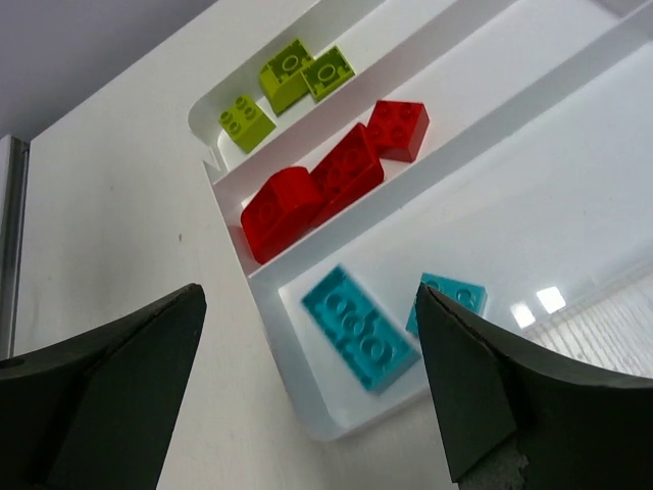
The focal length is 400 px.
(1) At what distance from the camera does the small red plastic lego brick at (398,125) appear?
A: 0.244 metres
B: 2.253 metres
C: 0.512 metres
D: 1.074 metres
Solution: A
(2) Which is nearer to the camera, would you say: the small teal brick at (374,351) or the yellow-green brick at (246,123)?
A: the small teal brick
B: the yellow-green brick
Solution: A
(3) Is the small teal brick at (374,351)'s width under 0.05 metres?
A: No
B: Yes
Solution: B
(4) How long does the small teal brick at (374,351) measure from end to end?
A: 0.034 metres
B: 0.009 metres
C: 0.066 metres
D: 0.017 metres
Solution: C
